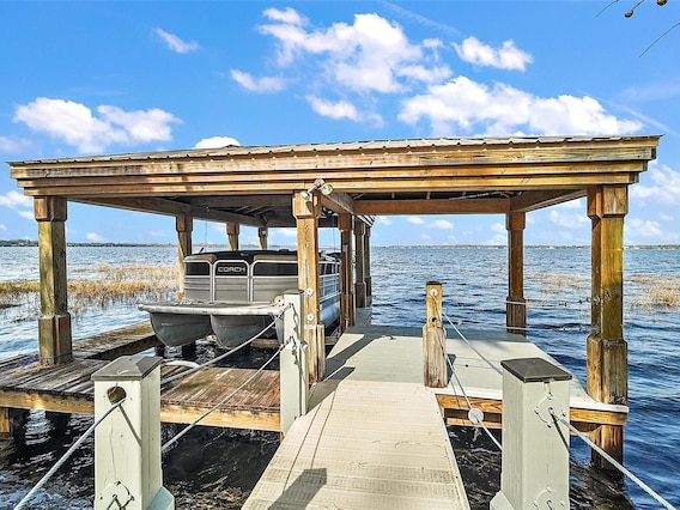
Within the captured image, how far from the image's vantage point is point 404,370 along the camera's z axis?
6331 mm

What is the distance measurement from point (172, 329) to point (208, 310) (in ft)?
5.21

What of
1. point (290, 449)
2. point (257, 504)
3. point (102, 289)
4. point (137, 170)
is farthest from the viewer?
point (102, 289)

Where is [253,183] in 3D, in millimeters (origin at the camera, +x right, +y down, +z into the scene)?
(-1293, -1062, 6019)

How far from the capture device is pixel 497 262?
70445 mm

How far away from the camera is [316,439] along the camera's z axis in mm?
4069

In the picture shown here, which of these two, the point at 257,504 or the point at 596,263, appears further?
the point at 596,263

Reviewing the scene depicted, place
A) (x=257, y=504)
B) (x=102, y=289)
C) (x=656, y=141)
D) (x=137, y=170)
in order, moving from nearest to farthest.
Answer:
(x=257, y=504) < (x=656, y=141) < (x=137, y=170) < (x=102, y=289)

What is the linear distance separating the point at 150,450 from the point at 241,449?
483 cm

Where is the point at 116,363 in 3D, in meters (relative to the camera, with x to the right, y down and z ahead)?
(-1.01, 0.49, 1.83)

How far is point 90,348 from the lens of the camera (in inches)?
306

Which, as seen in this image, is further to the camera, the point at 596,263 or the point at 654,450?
the point at 654,450

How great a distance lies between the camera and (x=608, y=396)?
4.99 m

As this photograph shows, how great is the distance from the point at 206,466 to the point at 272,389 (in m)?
1.49

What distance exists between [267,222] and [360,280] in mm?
4404

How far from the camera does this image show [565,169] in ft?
16.8

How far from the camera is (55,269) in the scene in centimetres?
656

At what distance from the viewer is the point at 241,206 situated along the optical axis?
10.4 m

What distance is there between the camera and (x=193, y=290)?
8.83 m

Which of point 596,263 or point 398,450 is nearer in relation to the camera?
point 398,450

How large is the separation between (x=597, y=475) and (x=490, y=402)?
1.91 m

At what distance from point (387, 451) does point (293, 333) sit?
1.49 metres

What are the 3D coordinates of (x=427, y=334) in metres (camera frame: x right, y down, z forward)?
(1.13, 1.02, 5.15)
